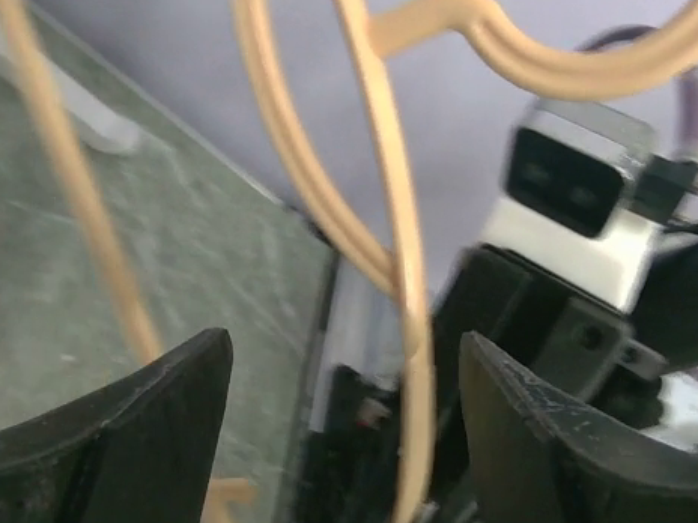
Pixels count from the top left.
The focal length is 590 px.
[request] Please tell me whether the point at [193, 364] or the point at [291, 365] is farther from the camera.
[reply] point at [291, 365]
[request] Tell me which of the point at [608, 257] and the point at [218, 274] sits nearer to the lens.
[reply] point at [608, 257]
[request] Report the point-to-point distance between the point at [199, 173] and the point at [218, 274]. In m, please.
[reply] 0.104
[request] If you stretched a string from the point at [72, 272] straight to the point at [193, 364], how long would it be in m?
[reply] 0.359
